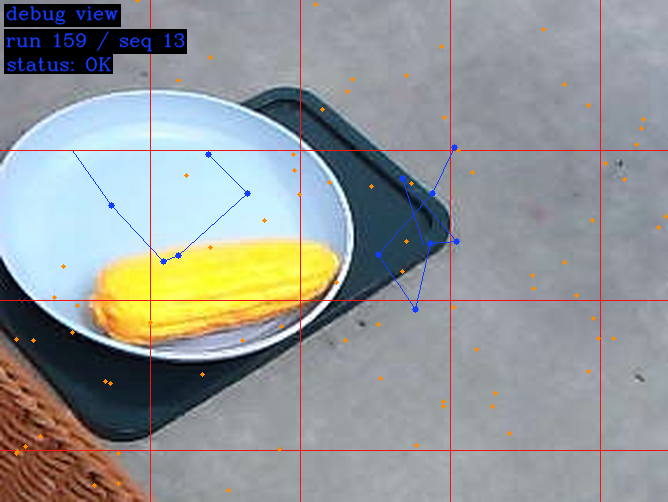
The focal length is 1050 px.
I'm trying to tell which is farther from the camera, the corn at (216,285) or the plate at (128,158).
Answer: the plate
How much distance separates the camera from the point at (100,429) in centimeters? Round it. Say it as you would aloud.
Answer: fifty-two centimetres
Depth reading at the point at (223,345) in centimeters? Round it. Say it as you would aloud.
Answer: fifty-six centimetres
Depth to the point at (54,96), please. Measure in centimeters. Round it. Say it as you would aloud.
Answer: sixty-eight centimetres
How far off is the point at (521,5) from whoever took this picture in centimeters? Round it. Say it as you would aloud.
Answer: eighty-five centimetres
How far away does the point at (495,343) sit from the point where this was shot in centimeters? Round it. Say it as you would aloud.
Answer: sixty-one centimetres
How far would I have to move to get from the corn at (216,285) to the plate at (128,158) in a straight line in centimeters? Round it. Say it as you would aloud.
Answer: fourteen centimetres
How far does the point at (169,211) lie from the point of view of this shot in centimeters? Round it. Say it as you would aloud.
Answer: sixty-three centimetres
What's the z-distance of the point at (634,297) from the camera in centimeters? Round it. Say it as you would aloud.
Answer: sixty-five centimetres
